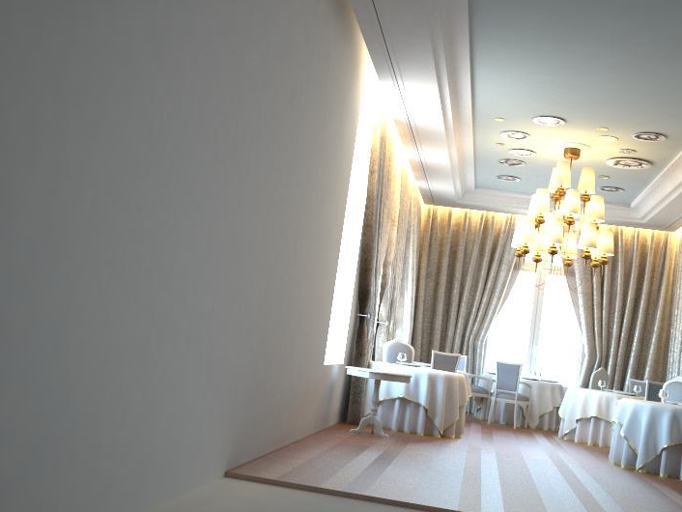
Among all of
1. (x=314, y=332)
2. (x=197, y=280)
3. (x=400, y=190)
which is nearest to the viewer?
(x=197, y=280)

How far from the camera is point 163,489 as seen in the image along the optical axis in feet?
16.7

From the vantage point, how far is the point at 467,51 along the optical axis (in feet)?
29.7

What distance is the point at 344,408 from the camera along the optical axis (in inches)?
460

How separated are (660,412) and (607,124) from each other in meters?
3.71

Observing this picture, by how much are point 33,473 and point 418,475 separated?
4.49m

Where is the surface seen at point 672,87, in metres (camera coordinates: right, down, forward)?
(3.67, -1.86, 9.39)

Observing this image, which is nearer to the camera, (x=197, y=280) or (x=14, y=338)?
(x=14, y=338)

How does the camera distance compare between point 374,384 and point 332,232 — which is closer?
point 332,232

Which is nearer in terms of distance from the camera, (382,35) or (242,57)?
(242,57)

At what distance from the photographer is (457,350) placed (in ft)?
55.9

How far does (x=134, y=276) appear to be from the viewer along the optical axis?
430cm

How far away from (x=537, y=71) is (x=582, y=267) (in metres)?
8.18

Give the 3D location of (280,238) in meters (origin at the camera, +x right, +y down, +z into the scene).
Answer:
(-0.50, -0.15, 7.09)

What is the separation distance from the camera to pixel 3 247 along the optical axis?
312 cm

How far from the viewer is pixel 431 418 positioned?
11.3 metres

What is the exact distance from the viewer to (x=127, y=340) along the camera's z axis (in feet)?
14.1

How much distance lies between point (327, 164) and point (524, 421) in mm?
8469

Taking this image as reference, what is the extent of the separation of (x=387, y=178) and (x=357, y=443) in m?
4.27

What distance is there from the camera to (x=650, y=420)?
10.4m

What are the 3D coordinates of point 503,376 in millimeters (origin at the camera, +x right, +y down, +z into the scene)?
(2797, 2064, 14736)

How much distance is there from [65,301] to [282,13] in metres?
3.43

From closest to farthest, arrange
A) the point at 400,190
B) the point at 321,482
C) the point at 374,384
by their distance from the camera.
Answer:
the point at 321,482 < the point at 374,384 < the point at 400,190
